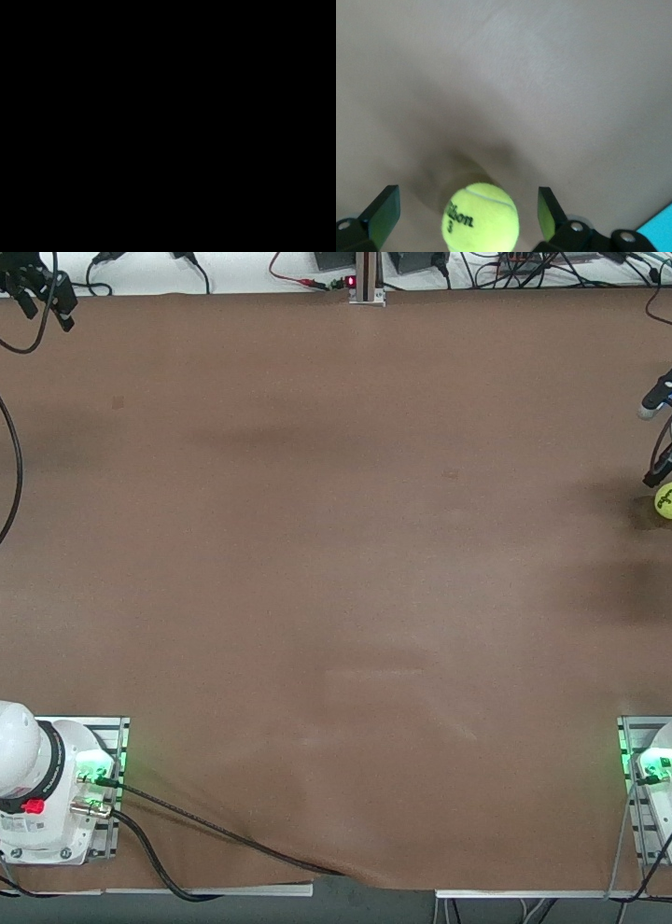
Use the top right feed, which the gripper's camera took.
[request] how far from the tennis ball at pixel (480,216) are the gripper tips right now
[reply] 2.1 cm
